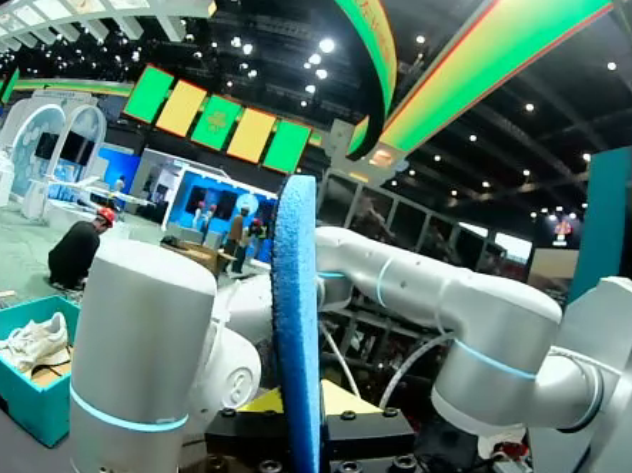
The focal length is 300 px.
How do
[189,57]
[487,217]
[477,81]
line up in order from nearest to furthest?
[477,81] → [189,57] → [487,217]

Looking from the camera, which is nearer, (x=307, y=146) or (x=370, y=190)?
(x=370, y=190)

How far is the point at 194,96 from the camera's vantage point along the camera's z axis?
6.129 meters

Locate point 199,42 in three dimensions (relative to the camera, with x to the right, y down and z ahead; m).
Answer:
(-2.385, -4.081, 4.943)

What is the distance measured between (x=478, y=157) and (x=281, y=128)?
14.955 feet

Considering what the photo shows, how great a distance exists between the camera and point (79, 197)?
4149 mm

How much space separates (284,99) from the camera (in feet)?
21.806

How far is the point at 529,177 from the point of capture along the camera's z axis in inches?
224.08

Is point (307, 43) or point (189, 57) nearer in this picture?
point (307, 43)

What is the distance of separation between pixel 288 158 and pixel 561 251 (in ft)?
22.863

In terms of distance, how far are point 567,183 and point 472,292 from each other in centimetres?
728.4

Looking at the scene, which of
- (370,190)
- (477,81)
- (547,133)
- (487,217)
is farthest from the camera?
(487,217)

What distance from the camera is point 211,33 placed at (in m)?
4.913

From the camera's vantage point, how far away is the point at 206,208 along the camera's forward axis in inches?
246.83

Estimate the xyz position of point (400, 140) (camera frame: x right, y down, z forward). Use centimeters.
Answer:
(169.6, -200.8, 583.0)

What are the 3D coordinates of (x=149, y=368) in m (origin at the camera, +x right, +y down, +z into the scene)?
(-0.104, 0.078, 0.153)

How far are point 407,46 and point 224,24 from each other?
3359mm

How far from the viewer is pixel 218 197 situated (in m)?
6.354

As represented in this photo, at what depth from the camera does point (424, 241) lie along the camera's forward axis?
231.2 centimetres

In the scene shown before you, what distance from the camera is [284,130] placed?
6.670 m

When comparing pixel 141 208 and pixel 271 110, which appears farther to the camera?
pixel 271 110

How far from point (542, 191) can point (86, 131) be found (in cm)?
960.2

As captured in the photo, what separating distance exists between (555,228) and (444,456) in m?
6.849
